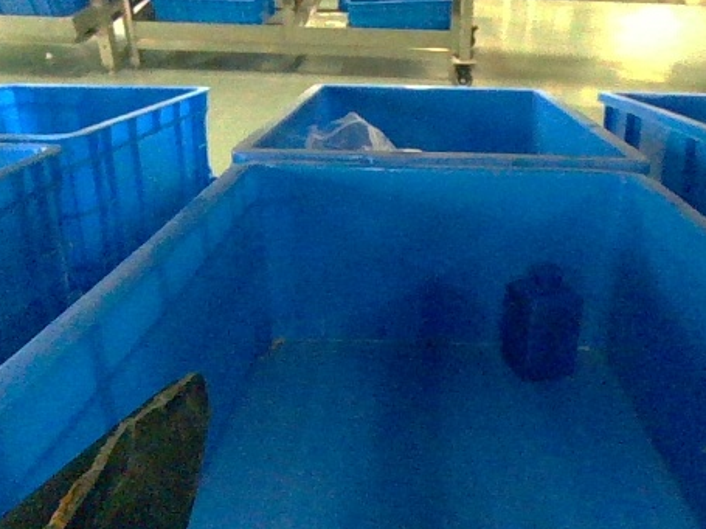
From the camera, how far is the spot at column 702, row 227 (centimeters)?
That's 35.5 cm.
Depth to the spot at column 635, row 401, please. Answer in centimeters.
Maybe 44.3 cm.
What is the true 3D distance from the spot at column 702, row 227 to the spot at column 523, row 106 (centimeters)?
60.0 cm
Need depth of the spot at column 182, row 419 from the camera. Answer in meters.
It's 0.092 m away.
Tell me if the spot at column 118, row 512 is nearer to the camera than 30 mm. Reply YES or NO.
NO.
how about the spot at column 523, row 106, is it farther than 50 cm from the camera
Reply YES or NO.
YES.
